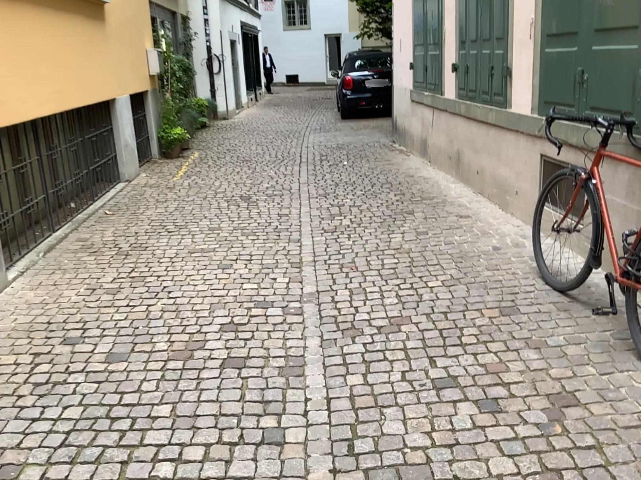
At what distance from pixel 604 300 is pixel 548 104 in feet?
5.02

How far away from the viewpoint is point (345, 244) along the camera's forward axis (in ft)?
16.3

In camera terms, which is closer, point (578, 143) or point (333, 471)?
point (333, 471)

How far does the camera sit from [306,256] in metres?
4.73

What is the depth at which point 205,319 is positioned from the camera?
3685 mm

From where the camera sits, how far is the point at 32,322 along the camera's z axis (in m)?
3.66

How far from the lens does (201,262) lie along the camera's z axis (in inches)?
183

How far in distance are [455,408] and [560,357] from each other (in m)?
0.70

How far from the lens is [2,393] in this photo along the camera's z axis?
2883 mm

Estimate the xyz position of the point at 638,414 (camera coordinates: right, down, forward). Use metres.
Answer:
(1.27, 0.70, 2.56)

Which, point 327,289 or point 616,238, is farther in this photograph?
point 327,289

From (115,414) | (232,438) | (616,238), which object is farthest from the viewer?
(616,238)

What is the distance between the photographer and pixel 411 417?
262 cm

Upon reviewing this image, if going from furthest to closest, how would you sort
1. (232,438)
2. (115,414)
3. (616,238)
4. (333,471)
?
(616,238), (115,414), (232,438), (333,471)

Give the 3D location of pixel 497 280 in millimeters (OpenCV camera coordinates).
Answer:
(1129, 258, 4055)

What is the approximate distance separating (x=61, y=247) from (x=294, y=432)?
3.16 m

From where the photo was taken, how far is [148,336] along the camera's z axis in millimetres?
3453

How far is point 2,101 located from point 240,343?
2.42 meters

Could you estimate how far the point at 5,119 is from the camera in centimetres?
428

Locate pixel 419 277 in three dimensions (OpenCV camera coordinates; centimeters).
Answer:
(66, 25, 419)

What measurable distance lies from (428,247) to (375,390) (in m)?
2.11

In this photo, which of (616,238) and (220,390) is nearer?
(220,390)

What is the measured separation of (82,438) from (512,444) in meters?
1.69
